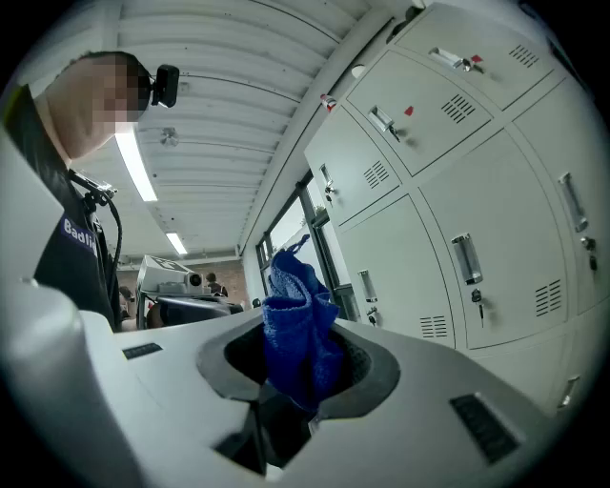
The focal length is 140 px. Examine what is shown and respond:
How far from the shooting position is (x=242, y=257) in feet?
14.081

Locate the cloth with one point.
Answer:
(297, 333)

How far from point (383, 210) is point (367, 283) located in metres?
0.237

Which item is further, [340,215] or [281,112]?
[281,112]

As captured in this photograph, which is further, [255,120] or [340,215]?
[255,120]

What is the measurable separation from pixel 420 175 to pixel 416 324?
39.0 cm

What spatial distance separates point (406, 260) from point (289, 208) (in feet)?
7.370

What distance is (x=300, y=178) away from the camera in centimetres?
195.1

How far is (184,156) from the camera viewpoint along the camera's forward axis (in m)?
1.259

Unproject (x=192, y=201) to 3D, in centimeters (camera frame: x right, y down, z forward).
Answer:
(-182.4, -63.0, 197.1)

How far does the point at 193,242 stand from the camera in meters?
3.166

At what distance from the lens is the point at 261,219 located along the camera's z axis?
2.760 metres

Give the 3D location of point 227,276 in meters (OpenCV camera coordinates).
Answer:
(-2.351, 1.143, 4.073)

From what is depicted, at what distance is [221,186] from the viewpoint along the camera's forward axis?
6.370 ft

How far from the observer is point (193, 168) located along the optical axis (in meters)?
1.462

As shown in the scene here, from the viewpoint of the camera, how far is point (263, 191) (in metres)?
2.180

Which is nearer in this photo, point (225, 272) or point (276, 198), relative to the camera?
point (276, 198)

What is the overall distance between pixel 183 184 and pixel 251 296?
11.159 feet
